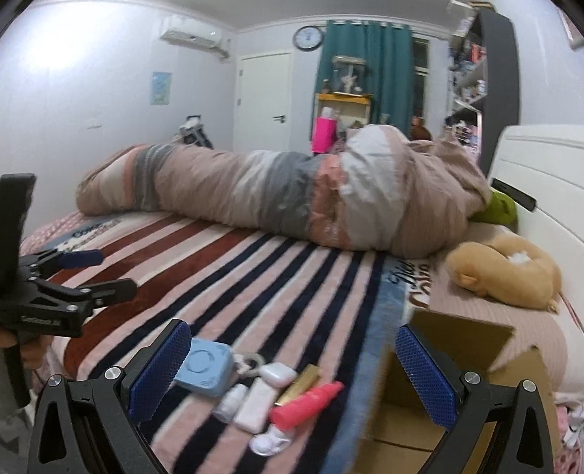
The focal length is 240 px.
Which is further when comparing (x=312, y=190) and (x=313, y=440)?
(x=312, y=190)

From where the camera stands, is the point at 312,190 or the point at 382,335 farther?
the point at 312,190

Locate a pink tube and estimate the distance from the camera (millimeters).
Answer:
[306,404], 246 millimeters

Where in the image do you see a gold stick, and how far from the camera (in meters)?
(298,383), 0.296 meters

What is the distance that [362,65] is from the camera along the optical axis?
7.355 ft

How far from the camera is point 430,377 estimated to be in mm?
70

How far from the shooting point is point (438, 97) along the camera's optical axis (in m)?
2.175

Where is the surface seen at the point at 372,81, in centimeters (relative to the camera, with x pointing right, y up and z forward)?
(95.4, 189.4, 236.8)

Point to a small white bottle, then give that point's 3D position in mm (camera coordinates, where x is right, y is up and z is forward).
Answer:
[229,405], at (-81, -214, 248)

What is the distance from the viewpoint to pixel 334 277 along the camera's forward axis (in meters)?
0.578

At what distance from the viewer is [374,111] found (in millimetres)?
2526

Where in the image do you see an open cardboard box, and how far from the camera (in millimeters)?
(407, 427), 224 millimeters

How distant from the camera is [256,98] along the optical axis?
3.153 m

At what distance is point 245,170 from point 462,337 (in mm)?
693

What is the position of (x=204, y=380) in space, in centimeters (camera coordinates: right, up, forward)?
(-11.6, -18.8, 26.4)

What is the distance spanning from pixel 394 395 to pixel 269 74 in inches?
147.23

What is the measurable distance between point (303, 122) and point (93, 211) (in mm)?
2858

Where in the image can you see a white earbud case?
[278,374]

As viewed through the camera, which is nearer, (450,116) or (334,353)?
(334,353)

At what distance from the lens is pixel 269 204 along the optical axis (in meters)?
0.694

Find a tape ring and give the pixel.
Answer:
(249, 365)

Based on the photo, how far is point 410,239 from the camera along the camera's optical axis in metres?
0.614

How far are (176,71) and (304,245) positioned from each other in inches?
114.49
